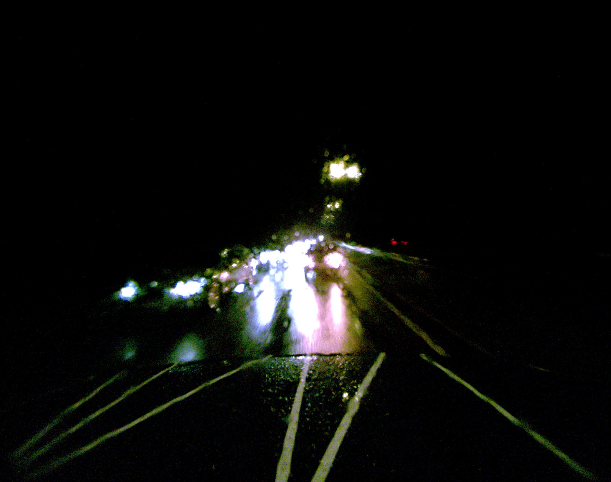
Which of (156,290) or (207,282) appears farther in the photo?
(207,282)

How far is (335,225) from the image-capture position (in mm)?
58052

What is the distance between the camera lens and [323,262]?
9236 mm

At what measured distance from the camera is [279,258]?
600 inches

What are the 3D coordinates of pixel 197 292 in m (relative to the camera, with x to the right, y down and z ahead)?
(-2.26, 1.08, 4.66)

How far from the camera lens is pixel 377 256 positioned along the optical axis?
12487 mm

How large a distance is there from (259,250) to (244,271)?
24.4 feet

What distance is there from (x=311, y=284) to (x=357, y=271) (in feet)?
10.8

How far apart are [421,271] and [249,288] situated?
598 cm

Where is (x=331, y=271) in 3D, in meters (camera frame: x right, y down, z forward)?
(1.07, 1.27, 9.14)

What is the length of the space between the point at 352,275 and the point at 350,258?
24.4 feet

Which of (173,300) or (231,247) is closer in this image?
(173,300)

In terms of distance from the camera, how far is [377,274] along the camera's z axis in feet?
31.6

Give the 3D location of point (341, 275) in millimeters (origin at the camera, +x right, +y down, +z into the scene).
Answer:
(1523, 1477, 9299)

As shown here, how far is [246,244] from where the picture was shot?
43.8 meters

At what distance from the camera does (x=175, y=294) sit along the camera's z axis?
14.5 ft

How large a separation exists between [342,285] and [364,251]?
28.1 feet

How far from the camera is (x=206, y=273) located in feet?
17.3

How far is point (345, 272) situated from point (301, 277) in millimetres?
2848

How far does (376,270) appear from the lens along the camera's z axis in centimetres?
1065

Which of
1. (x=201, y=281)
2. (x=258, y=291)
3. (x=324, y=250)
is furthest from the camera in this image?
(x=324, y=250)

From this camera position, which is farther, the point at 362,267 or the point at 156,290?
the point at 362,267

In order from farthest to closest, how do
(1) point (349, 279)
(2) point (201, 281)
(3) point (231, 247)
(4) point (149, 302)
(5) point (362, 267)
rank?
(3) point (231, 247) → (5) point (362, 267) → (1) point (349, 279) → (2) point (201, 281) → (4) point (149, 302)
